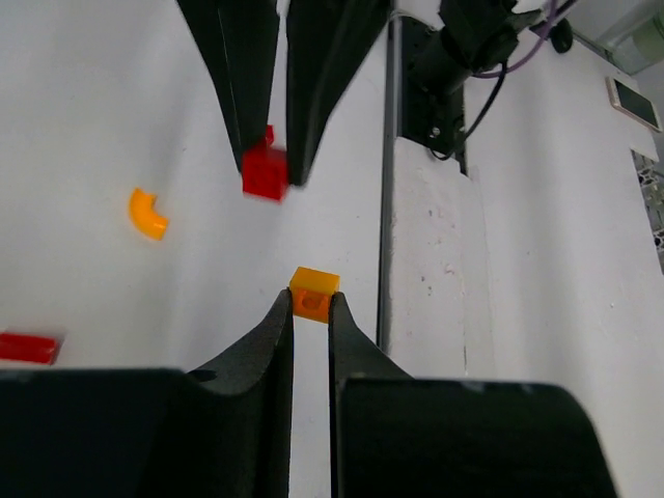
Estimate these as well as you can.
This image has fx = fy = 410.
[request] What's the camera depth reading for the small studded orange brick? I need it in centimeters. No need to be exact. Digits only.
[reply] 14
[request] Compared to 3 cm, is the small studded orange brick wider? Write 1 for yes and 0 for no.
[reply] 0
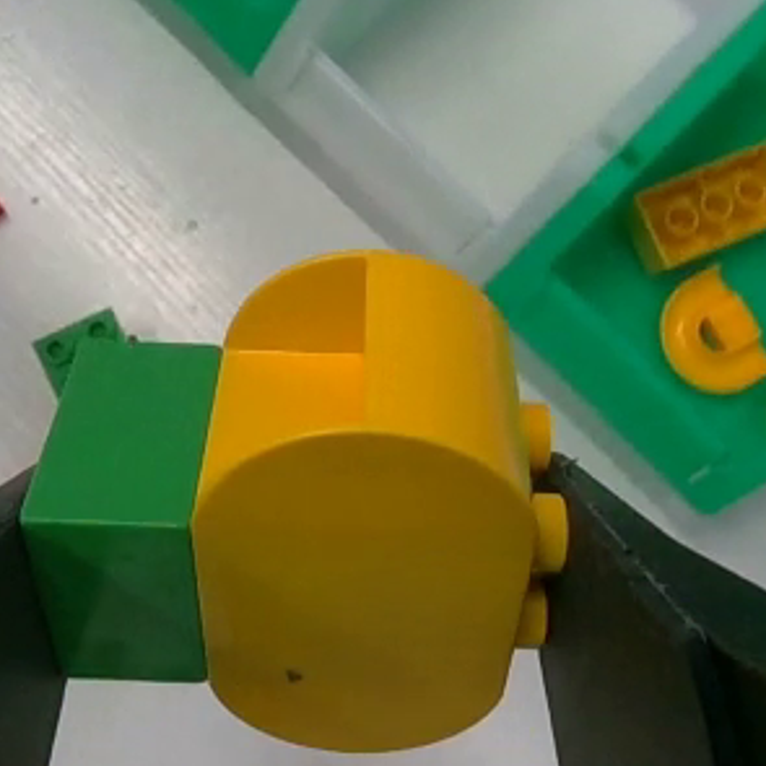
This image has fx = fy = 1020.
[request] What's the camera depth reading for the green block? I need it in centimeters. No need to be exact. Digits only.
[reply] 11
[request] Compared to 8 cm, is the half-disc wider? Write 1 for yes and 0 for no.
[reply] 0
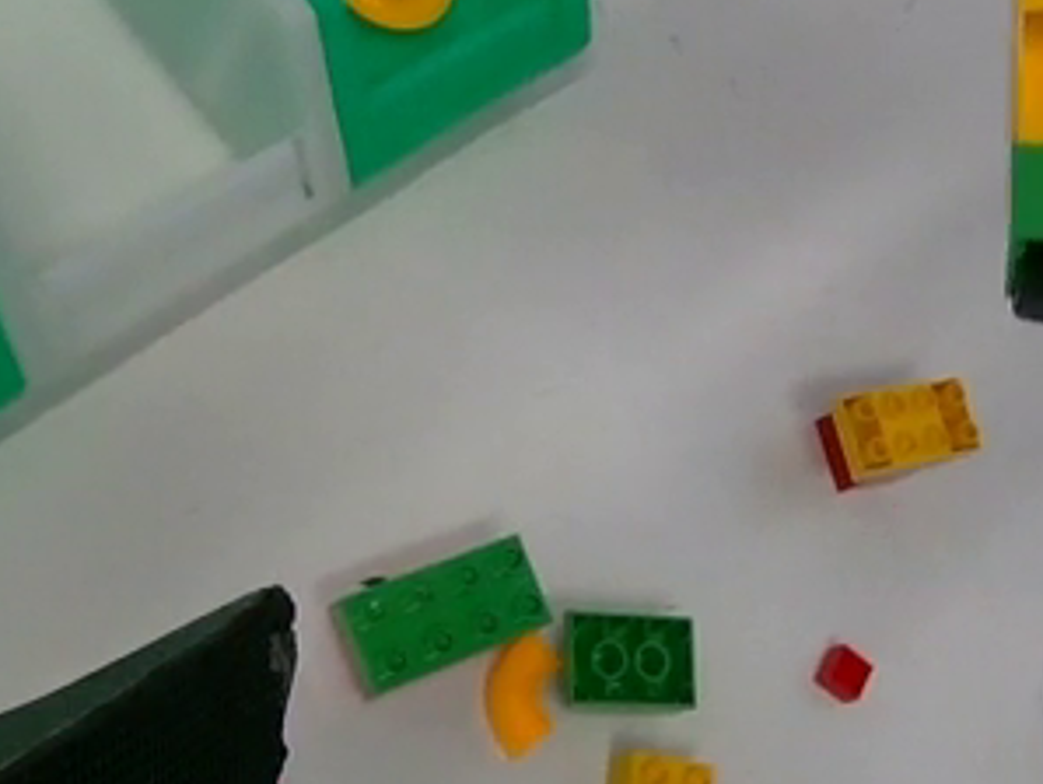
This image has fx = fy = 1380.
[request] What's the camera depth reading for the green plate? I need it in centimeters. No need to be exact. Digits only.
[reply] 42
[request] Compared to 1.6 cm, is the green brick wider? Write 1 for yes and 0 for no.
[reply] 1
